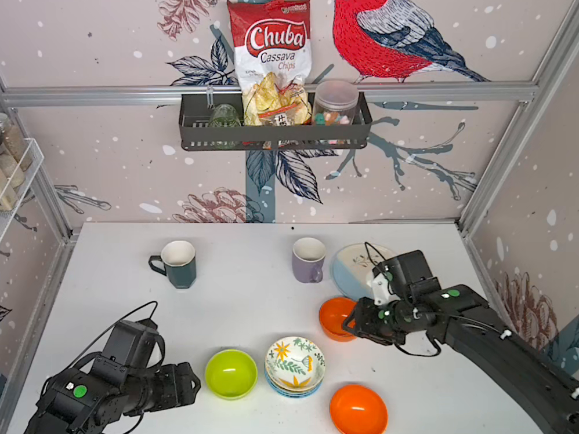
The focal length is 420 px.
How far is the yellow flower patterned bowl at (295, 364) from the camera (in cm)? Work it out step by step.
Real size ≈ 12.0 cm
Endpoints: (274, 343), (316, 384)
Size in the image = √((316 - 274)² + (384 - 343)²) = 59 px
Depth = focal length · real size / size in the image = 420 · 12.0 / 59 = 85.4 cm
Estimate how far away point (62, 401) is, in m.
0.497
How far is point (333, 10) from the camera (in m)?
0.854
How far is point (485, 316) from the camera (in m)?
0.563
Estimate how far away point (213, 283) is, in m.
1.105
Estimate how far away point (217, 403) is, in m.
0.885
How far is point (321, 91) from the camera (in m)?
0.850
